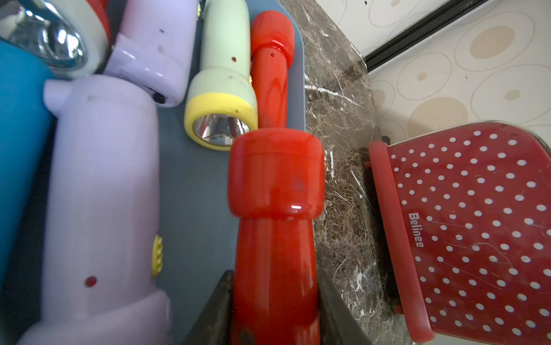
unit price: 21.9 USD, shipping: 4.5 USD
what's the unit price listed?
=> 21.9 USD
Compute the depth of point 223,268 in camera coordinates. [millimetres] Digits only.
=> 134
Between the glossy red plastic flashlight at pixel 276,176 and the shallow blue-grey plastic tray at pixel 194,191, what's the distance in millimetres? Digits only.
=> 81
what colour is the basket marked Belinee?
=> The basket is red with pale dots.
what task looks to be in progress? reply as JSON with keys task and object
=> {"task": "picking up or placing an item at a tray", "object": "flashlight"}
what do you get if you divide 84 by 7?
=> 84 divided by 7 is 12.
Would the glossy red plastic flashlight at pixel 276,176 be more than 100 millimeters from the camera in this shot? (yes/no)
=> no
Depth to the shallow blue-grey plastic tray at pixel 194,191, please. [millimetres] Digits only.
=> 131
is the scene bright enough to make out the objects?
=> Yes, the lighting is good enough to see the objects clearly.
